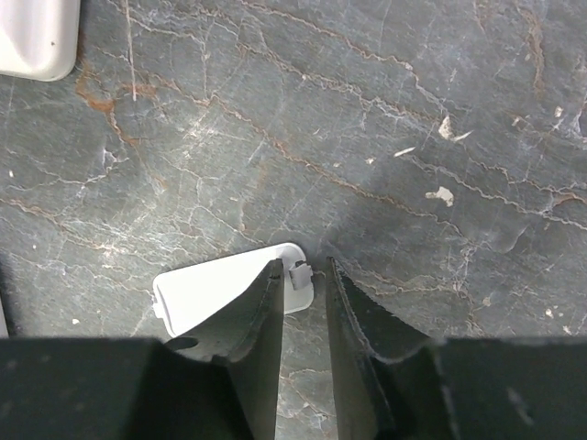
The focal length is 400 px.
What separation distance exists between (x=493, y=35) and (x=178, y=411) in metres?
0.157

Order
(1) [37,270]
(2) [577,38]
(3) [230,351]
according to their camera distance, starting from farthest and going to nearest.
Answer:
(1) [37,270] → (2) [577,38] → (3) [230,351]

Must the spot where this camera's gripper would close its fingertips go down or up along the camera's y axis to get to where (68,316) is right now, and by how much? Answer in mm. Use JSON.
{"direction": "down", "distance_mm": 22}

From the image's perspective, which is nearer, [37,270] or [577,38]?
[577,38]

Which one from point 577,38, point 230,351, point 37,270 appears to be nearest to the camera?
point 230,351

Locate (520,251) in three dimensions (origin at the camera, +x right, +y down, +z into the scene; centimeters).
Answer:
(8.9, 1.2, 15.1)

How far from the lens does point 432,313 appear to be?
0.512ft

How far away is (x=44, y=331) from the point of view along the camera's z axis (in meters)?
0.165

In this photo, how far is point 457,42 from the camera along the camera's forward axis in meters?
0.141

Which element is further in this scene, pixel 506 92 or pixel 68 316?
pixel 68 316

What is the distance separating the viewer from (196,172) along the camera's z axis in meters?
0.153

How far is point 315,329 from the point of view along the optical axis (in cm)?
16.0

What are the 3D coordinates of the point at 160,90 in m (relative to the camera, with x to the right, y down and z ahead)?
(-0.049, -0.048, 0.149)

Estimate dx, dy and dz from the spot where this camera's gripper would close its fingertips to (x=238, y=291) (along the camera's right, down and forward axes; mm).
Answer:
(-26, 11, 7)

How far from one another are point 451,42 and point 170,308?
14.7 centimetres

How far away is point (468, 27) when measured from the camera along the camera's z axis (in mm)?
140

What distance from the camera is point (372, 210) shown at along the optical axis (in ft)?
0.497

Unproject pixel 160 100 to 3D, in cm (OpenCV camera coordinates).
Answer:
(-5.0, -4.5, 15.0)

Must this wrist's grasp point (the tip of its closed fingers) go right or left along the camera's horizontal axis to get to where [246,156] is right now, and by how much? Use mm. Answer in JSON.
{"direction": "left", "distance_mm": 22}

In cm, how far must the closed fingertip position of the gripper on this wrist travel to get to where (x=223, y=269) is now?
3.2

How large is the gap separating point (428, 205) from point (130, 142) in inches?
4.58

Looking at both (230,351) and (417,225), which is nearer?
(230,351)

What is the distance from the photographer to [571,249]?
150mm

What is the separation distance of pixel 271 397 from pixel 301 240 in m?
0.070

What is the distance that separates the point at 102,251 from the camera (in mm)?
159

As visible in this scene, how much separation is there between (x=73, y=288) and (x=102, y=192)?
0.136 ft

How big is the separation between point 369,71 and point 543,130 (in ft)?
0.227
